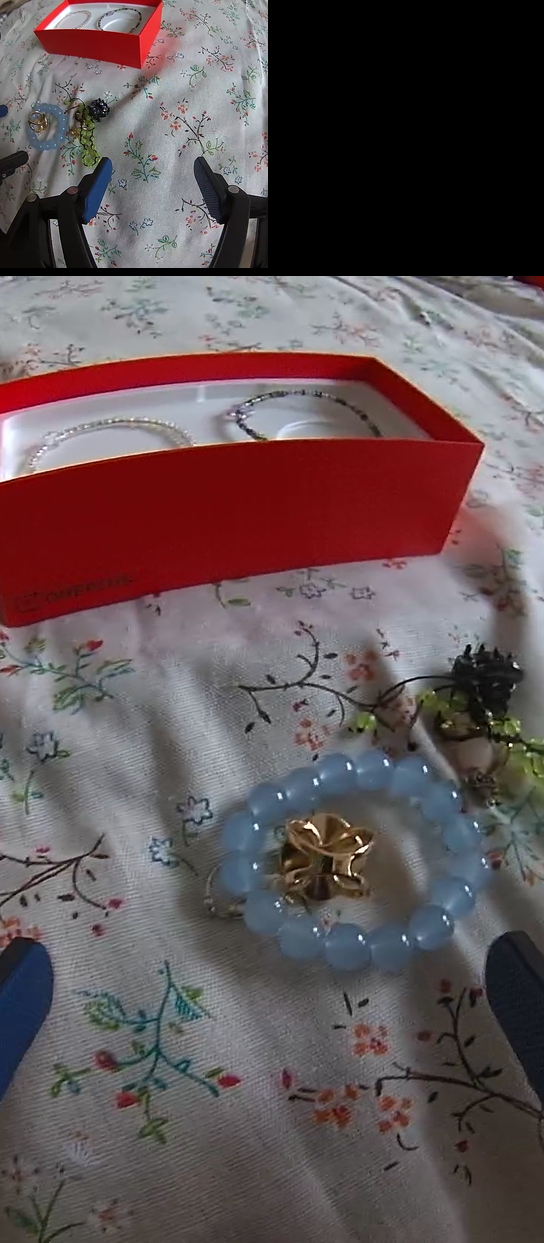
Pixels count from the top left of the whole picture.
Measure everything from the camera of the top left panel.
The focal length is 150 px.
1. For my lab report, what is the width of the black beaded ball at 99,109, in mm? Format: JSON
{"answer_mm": 23}
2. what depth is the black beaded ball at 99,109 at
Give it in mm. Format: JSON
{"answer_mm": 159}
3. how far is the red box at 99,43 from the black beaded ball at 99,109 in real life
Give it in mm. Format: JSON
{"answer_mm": 82}
